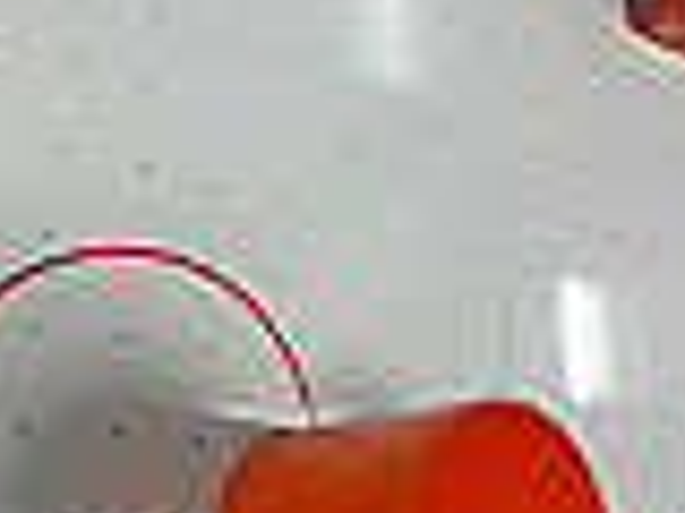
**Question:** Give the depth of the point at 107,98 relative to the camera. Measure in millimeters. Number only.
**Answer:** 221

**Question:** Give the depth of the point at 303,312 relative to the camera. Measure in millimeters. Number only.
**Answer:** 251

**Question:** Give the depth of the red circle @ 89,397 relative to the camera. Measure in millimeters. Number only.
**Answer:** 203

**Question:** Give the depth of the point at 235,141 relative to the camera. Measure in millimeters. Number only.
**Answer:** 246

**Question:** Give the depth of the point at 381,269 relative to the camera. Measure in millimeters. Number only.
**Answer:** 274

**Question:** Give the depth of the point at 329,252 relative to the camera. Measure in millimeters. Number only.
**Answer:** 261

